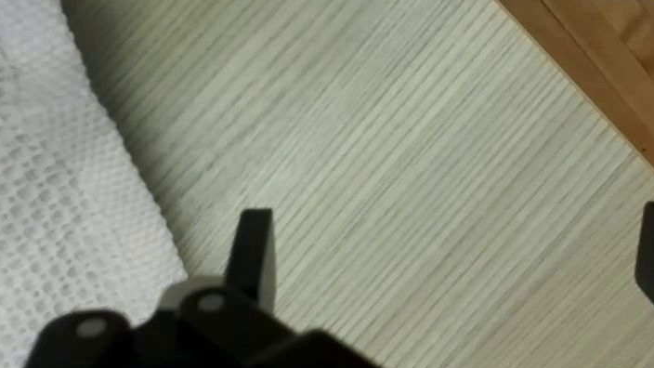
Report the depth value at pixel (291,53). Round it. About 10 inches.
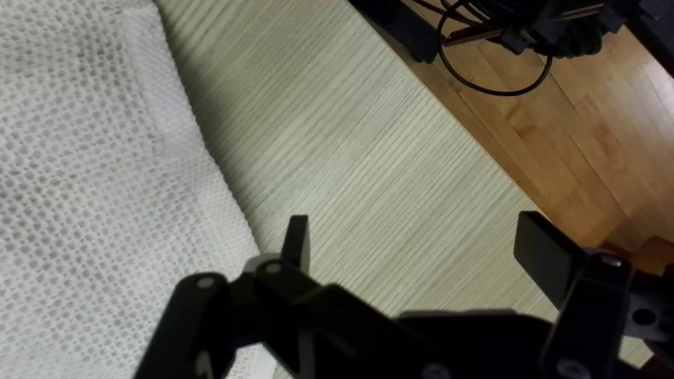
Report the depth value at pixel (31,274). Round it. About 8 inches.
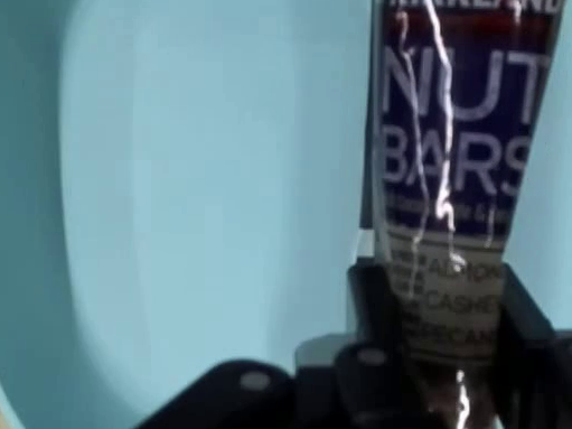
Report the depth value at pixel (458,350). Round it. About 6 inches.
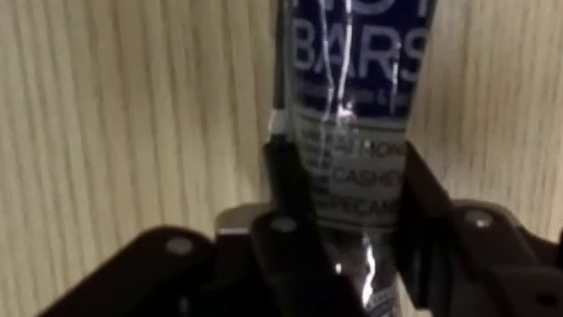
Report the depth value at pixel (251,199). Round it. About 7 inches.
